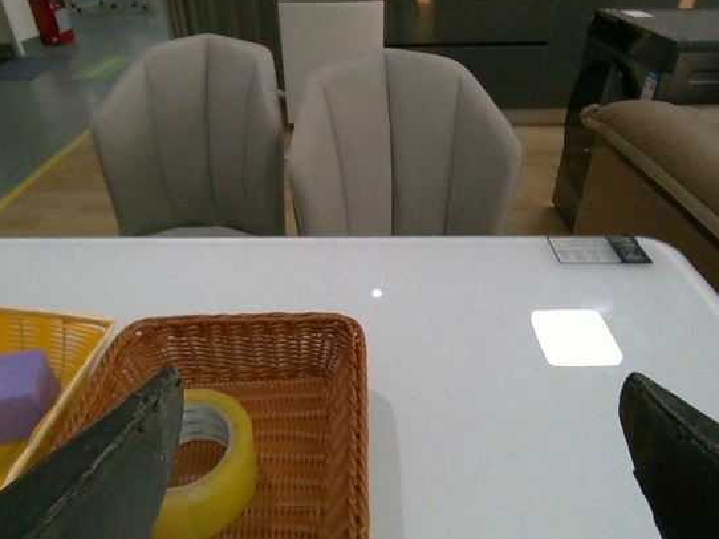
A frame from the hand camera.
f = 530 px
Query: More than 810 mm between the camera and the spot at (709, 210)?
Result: Yes
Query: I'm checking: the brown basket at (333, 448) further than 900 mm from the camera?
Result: No
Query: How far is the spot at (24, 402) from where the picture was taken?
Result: About 467 mm
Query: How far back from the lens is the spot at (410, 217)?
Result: About 1095 mm
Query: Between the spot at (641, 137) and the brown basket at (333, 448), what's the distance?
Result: About 1280 mm
